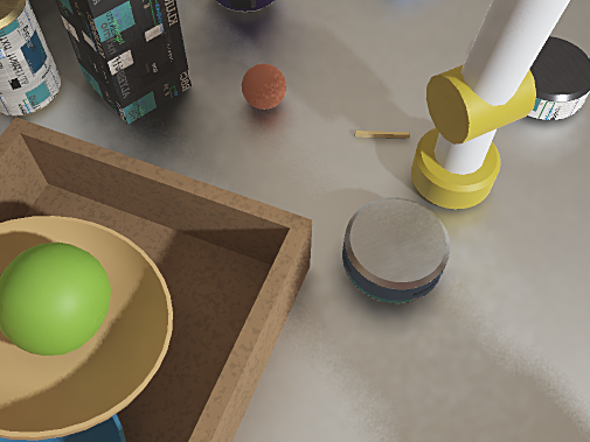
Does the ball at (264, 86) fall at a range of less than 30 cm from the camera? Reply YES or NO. NO
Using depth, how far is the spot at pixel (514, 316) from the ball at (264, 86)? 29.7 cm
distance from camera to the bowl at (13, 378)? 45.8 cm
